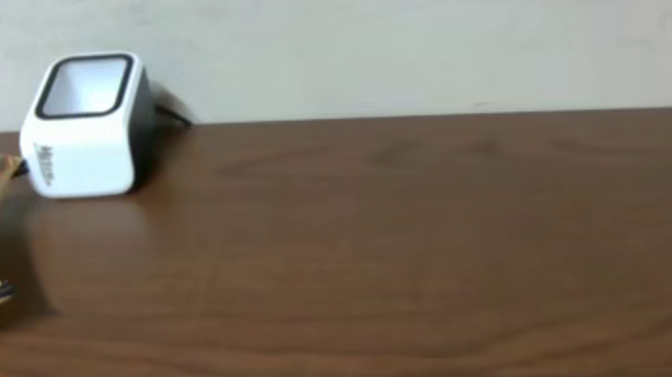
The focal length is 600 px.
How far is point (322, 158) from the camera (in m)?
0.534
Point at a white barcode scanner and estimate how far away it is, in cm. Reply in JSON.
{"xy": [86, 142], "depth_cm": 47.0}
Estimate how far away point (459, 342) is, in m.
0.333
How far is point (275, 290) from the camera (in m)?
0.380
